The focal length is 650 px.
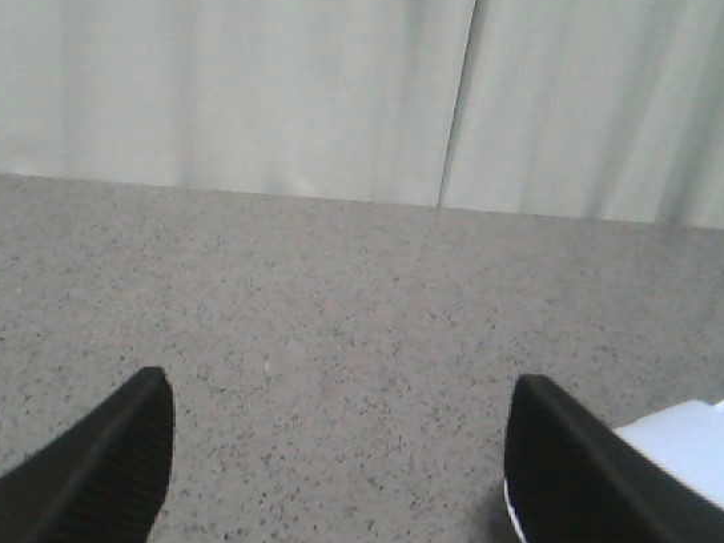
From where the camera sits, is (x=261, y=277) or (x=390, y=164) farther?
(x=390, y=164)

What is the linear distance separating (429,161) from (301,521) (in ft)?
1.360

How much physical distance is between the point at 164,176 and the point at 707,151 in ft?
1.890

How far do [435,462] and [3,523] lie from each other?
0.292 metres

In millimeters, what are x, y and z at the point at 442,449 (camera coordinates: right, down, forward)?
(42, 92, 351)

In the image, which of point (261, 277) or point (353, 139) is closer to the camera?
point (261, 277)

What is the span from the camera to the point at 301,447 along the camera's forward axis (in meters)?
0.333

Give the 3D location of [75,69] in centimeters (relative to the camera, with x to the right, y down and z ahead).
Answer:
(-22.8, -16.0, 51.1)

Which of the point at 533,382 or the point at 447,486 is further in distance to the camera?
the point at 447,486

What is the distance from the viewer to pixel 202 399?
1.147 ft

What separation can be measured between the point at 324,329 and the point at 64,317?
0.157 m

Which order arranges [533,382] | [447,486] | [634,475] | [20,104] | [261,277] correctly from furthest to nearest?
[20,104] → [261,277] → [447,486] → [533,382] → [634,475]

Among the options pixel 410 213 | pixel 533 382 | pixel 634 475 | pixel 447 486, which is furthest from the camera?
pixel 410 213

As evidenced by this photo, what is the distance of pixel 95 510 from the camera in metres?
0.079

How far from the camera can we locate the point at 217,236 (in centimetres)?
51.8

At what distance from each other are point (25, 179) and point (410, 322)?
13.61 inches

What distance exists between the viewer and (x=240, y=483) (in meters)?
0.306

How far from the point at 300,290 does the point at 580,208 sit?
391 mm

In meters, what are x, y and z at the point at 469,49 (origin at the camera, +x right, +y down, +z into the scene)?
(0.098, -0.203, 0.593)

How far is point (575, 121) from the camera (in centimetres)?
67.8

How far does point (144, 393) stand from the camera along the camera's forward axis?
99 millimetres

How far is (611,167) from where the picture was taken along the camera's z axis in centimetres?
70.0

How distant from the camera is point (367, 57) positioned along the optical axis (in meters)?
0.572
